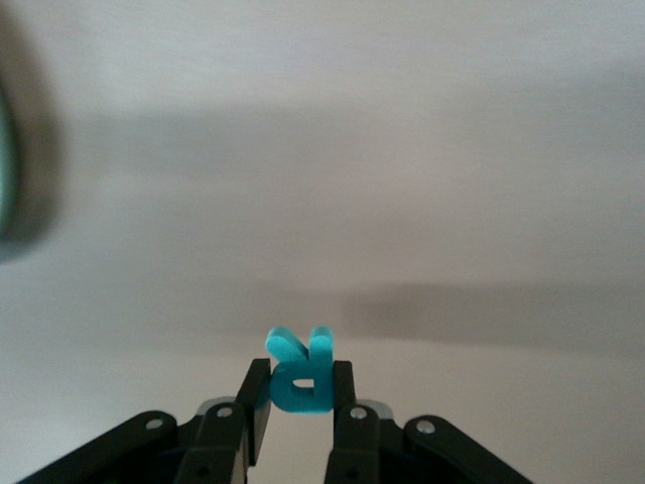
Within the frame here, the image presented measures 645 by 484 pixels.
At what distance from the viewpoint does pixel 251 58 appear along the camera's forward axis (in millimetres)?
172

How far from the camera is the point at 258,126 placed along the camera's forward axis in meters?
0.184

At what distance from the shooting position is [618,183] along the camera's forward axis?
160 mm

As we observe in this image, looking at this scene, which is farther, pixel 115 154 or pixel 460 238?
pixel 115 154

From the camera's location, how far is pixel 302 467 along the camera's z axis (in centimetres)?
26.9

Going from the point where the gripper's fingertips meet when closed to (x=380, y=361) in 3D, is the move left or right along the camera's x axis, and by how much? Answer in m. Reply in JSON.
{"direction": "right", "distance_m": 0.041}

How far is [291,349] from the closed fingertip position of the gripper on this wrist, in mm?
31

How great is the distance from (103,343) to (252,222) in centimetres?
15.0

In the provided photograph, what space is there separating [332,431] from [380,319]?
9.2 centimetres

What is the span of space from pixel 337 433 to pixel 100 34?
201mm

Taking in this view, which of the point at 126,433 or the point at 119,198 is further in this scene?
the point at 119,198

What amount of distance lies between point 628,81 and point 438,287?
11.3 cm

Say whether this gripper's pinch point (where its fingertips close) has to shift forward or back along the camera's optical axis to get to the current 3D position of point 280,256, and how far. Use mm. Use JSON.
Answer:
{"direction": "forward", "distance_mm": 44}

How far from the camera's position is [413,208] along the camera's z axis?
0.183 meters

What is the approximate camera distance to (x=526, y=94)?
0.155 metres

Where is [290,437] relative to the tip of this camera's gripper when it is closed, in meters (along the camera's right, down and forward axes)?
(-0.013, 0.065, 0.096)

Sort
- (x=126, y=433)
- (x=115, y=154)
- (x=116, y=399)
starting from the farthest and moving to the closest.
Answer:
1. (x=116, y=399)
2. (x=115, y=154)
3. (x=126, y=433)

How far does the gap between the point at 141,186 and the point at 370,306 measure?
0.455 feet

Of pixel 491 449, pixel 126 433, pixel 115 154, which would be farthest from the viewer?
pixel 491 449

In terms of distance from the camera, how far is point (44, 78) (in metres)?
0.196

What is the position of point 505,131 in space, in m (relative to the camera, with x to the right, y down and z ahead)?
(0.075, -0.048, 0.162)

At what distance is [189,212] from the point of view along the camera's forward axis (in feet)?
0.687

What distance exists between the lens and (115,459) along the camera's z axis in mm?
94

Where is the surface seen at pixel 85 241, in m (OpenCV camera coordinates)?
(-0.144, -0.003, 0.232)

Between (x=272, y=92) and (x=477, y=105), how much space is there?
89 millimetres

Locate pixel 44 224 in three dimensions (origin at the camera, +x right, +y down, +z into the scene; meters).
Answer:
(-0.169, -0.013, 0.233)

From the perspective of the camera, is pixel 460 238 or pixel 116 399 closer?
pixel 460 238
